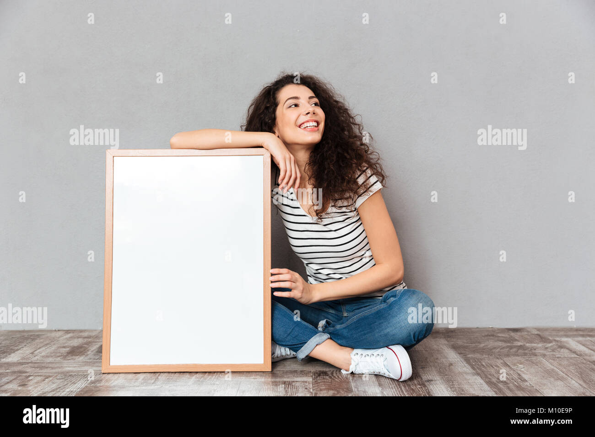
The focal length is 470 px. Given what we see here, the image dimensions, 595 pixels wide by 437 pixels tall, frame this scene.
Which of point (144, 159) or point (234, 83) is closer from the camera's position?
point (144, 159)

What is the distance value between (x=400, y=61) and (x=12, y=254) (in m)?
1.76

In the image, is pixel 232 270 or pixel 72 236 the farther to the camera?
pixel 72 236

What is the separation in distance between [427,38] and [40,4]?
156 cm

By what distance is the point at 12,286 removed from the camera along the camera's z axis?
192cm

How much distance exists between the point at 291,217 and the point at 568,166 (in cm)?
121

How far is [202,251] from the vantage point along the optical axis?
1.35 metres

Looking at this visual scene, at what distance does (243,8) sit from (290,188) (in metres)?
0.90

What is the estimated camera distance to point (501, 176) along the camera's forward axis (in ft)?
6.27

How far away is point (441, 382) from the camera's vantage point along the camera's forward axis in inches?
50.7

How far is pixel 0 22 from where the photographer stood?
6.25 feet

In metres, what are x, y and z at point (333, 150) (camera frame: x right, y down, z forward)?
(0.11, -0.22, 1.49)

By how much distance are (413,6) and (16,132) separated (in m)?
1.68

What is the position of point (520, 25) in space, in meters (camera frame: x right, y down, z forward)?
(0.89, -0.78, 1.89)

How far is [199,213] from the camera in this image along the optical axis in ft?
4.45

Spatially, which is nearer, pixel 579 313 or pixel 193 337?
pixel 193 337

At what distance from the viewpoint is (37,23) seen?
6.24ft

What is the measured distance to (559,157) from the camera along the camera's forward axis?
1904 millimetres

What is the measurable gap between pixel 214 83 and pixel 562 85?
1.40m

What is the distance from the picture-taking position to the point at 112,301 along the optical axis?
136cm

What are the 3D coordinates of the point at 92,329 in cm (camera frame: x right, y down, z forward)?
(-84, 46, 193)
